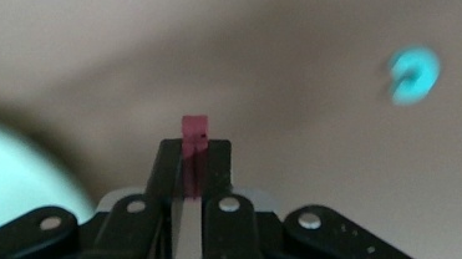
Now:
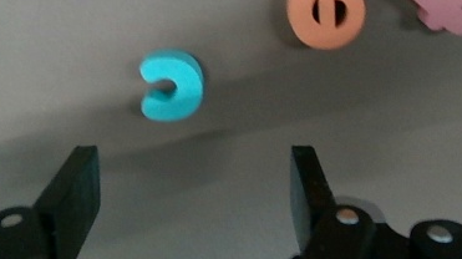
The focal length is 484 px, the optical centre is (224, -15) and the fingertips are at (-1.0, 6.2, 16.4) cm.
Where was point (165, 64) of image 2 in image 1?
[409, 56]
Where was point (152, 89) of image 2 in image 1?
[397, 76]
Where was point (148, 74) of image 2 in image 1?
[400, 65]
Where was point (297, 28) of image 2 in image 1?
out of view
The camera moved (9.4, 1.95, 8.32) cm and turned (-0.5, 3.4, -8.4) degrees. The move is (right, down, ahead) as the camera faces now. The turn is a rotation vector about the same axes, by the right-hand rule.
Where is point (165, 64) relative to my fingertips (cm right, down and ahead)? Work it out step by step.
Match in image 1: (409, 56)
Lens distortion: small
Corrected for the turn = (409, 56) rotated by (0.5, -3.4, 8.4) degrees = (365, 74)
Disparity in x = 365 - 165 = 200 px
Pixels from centre = 365 - 224 = 141 px
Depth = (focal length * move right - pixels from centre * move ahead) / disparity = (484 * 9.4 - 141 * 8.32) / 200 = (4549.6 - 1173.12) / 200 = 3376.48 / 200 = 16.9 cm
Right of the camera = (x - centre x) * depth / focal length = (165 - 224) * 16.9 / 484 = -2.1 cm
Down from the camera = (y - centre y) * depth / focal length = (64 - (-15)) * 16.9 / 484 = 2.8 cm
Offset = (right, down, depth) - fingertips = (-2.1, 2.8, 16.9) - (-1.0, 6.2, 16.4) = (-1.1, -3.4, 0.5) cm
Is that point where the fingertips would close? no
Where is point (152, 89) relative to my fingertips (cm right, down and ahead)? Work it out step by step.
Match in image 1: (397, 76)
Lens distortion: small
Corrected for the turn = (397, 76) rotated by (0.5, -3.4, 8.4) degrees = (351, 92)
Disparity in x = 351 - 152 = 199 px
Pixels from centre = 351 - 224 = 127 px
Depth = (focal length * move right - pixels from centre * move ahead) / disparity = (484 * 9.4 - 127 * 8.32) / 199 = (4549.6 - 1056.64) / 199 = 3492.96 / 199 = 17.6 cm
Right of the camera = (x - centre x) * depth / focal length = (152 - 224) * 17.6 / 484 = -2.6 cm
Down from the camera = (y - centre y) * depth / focal length = (89 - (-15)) * 17.6 / 484 = 3.8 cm
Offset = (right, down, depth) - fingertips = (-2.6, 3.8, 17.6) - (-1.0, 6.2, 16.4) = (-1.6, -2.4, 1.2) cm
Is that point where the fingertips would close? no
